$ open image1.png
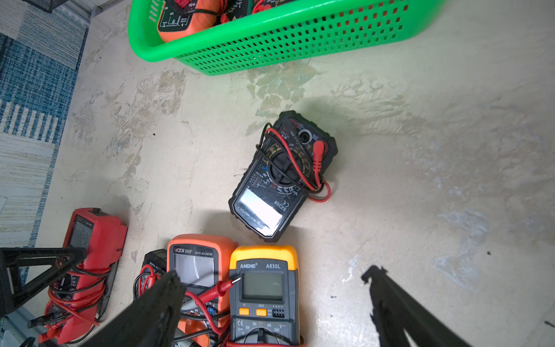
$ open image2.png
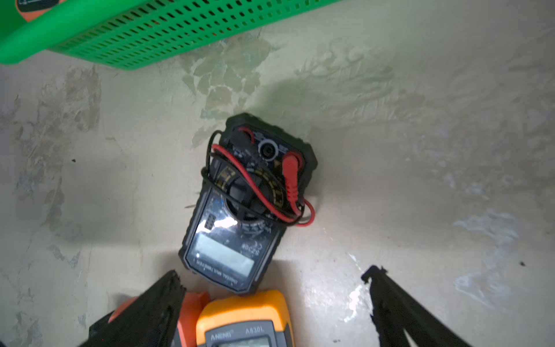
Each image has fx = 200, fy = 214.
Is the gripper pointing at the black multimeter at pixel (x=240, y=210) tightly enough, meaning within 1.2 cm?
no

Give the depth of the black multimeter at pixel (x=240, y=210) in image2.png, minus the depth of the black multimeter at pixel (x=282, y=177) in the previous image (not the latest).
-6.1 cm

